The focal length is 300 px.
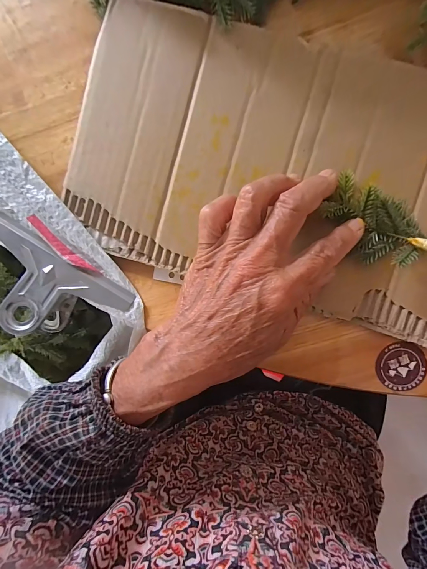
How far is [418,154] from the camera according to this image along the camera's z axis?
0.209 m

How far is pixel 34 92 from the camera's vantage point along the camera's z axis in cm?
25.4

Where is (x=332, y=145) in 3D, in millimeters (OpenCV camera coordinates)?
(81, -91, 216)

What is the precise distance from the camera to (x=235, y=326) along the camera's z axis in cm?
17.2

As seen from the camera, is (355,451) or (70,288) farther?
(355,451)

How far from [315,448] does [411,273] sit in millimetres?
246

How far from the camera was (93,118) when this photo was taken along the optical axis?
0.772 ft

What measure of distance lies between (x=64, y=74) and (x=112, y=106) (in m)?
0.052

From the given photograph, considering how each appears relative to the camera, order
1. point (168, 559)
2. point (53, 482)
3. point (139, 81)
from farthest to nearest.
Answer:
point (139, 81)
point (53, 482)
point (168, 559)

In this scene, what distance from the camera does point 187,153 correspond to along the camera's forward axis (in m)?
0.226

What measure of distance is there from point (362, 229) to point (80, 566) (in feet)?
0.860

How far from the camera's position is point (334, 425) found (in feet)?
1.222

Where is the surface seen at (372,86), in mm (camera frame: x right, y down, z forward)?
(105, -126, 212)

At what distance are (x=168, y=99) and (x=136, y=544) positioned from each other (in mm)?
305

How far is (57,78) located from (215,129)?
0.421 feet

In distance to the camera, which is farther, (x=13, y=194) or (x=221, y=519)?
(x=13, y=194)

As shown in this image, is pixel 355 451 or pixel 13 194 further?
pixel 355 451

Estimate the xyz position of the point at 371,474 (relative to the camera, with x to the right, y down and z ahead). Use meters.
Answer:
(0.203, 0.245, 0.346)

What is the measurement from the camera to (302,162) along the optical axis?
0.711ft

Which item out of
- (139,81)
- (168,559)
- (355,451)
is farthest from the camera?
(355,451)

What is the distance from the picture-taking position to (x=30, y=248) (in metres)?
0.240

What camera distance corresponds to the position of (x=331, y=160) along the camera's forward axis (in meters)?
0.215

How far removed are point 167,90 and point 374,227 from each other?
170mm
